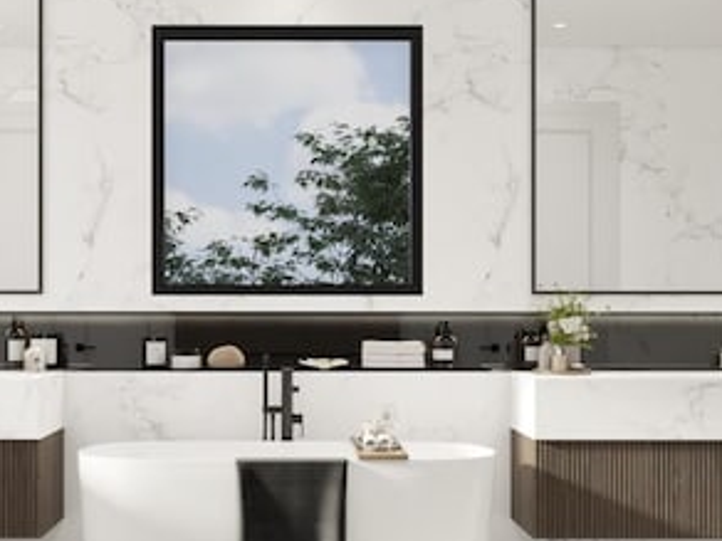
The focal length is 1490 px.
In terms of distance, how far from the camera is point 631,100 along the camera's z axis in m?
6.39

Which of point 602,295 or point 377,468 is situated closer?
point 377,468

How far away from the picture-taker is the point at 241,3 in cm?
637

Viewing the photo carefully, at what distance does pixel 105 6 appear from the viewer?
6341 mm

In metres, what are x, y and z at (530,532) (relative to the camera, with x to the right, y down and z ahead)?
(0.66, 1.03, 5.85)

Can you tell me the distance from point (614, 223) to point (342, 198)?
117cm

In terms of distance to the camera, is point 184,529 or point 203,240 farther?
point 203,240

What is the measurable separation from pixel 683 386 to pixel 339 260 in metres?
1.54

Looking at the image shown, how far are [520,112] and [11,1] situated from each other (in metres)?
2.23

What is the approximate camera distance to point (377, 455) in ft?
18.1

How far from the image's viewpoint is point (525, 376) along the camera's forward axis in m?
6.05

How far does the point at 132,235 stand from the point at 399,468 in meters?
1.71

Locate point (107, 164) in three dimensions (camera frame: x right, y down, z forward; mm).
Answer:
(-1086, -455, 6337)

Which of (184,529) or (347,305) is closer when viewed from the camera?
(184,529)

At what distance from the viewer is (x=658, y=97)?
6391 mm

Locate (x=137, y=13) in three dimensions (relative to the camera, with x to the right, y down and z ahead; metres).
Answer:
(-0.96, -1.10, 6.35)

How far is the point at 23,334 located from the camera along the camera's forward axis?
6357 mm

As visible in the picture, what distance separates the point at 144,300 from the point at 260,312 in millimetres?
500

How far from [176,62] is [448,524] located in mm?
2328

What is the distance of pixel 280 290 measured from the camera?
637 cm

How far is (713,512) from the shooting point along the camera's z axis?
5.83 meters
